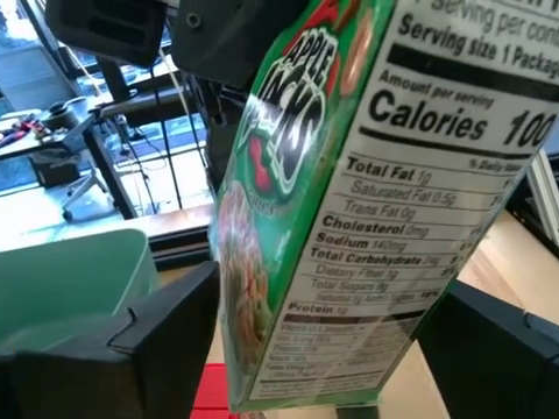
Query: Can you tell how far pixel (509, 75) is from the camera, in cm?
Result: 5.8 centimetres.
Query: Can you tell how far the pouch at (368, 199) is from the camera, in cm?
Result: 6.8 centimetres.
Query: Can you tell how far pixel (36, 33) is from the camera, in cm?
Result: 269.6 centimetres.
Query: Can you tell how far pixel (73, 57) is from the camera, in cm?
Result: 281.3 centimetres.
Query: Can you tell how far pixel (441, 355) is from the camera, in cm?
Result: 8.6 centimetres.
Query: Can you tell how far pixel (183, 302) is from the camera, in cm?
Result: 7.8 centimetres.
